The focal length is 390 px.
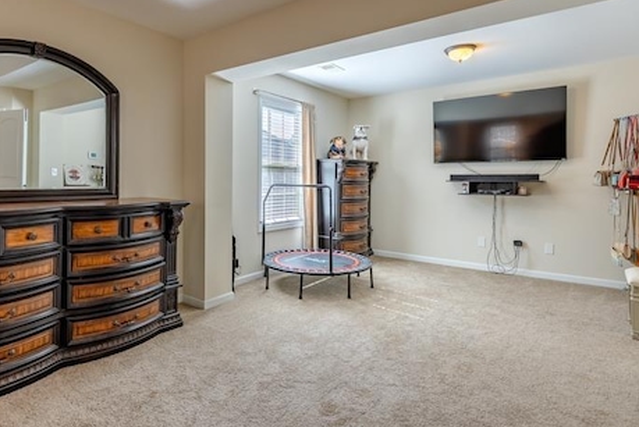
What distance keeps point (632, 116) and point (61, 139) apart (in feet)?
18.2

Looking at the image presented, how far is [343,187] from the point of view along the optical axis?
5.29 m

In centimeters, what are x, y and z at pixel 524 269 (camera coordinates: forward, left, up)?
(520, -255, -68)

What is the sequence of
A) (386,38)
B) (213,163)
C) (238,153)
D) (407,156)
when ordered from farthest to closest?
(407,156) > (238,153) > (213,163) > (386,38)

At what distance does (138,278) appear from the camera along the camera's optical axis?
2.72 m

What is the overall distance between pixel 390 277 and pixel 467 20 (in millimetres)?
3205

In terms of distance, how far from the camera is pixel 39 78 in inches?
97.3

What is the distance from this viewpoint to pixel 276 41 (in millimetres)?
2863

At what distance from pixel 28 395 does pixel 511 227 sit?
5227 mm

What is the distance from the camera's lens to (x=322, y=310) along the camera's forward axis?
3.57 meters

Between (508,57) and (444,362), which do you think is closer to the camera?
(444,362)

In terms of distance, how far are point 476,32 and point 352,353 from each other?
2.95 meters

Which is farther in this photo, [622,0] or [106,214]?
[622,0]

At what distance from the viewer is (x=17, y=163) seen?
2.40 meters

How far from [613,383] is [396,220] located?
3.80 m

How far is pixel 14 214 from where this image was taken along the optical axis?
198 centimetres

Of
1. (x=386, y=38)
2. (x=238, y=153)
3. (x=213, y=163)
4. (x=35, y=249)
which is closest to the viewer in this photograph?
(x=35, y=249)

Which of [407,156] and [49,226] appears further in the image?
[407,156]

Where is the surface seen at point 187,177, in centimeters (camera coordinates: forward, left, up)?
(354, 126, 35)

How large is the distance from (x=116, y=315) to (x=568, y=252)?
491 centimetres

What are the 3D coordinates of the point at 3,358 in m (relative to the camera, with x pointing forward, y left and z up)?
(2.02, 1.74, -0.80)

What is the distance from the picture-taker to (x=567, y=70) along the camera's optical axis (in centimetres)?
475

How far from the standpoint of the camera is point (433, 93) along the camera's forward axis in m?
5.67
